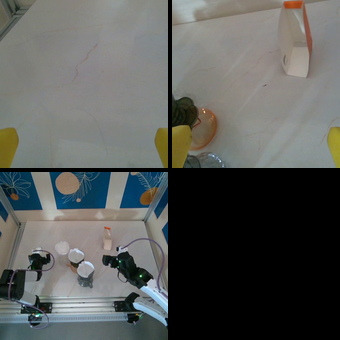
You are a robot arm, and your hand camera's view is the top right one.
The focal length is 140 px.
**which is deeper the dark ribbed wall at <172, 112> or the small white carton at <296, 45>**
the small white carton

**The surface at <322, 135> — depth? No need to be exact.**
277 mm

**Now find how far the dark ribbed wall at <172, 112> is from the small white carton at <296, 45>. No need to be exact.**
356 mm

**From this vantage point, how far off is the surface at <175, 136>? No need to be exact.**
78 mm

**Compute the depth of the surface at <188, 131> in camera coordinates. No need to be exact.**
93 mm

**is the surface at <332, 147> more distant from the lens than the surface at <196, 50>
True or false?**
false

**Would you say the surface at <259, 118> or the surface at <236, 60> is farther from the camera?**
the surface at <236, 60>

